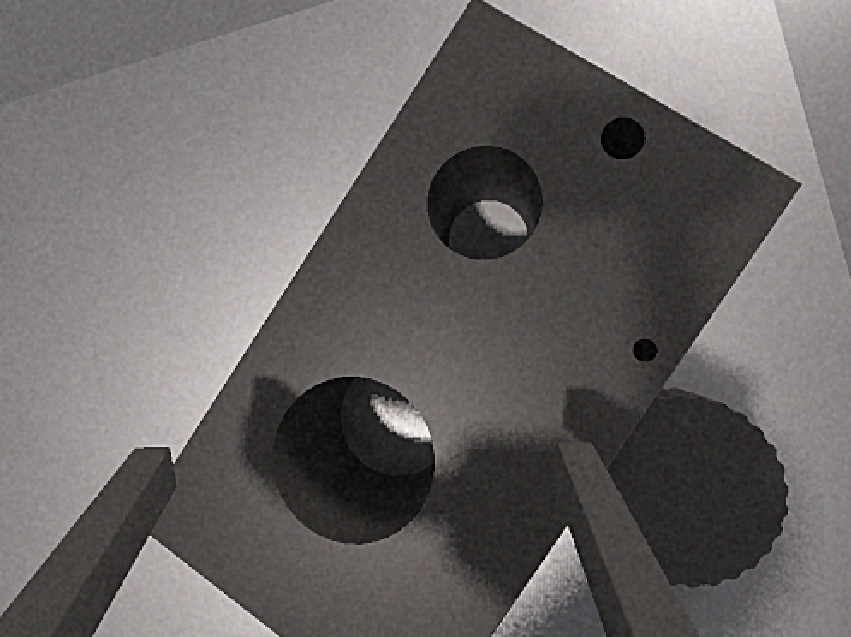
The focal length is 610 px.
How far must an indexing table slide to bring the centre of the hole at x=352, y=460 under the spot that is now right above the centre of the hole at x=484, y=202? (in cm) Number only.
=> 7
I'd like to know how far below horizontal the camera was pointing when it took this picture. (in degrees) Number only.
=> 83
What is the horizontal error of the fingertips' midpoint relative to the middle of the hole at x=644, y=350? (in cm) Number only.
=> 6
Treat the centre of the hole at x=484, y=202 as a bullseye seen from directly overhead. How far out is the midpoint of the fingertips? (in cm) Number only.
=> 6
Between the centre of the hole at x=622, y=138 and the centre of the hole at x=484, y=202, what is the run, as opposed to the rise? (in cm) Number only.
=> 4
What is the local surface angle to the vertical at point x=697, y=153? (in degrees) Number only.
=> 90
